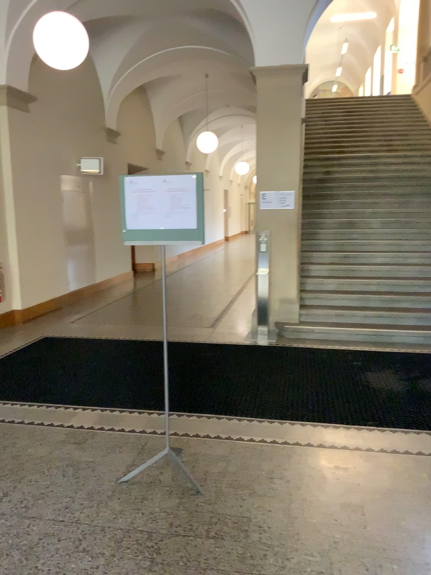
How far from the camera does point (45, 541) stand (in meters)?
2.34

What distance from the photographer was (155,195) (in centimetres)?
272

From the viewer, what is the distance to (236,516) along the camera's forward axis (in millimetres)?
2514

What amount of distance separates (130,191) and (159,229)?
0.92 feet

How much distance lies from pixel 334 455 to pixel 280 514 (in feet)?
2.42

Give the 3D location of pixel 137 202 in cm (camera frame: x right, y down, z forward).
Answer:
(-44, -45, 274)

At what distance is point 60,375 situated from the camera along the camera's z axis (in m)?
4.64

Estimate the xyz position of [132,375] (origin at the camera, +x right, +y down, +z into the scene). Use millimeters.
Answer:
(-794, 907, 4629)

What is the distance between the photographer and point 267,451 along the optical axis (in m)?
3.19

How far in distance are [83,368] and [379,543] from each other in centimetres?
330

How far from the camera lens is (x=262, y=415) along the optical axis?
3.73 m

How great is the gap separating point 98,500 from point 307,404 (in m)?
1.90

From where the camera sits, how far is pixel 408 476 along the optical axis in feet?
9.43

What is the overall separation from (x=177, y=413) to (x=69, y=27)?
3543 millimetres

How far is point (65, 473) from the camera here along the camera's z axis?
293 cm

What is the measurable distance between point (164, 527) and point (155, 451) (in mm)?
780

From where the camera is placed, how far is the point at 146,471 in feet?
9.64

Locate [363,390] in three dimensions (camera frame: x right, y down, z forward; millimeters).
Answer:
(1301, 956, 4180)
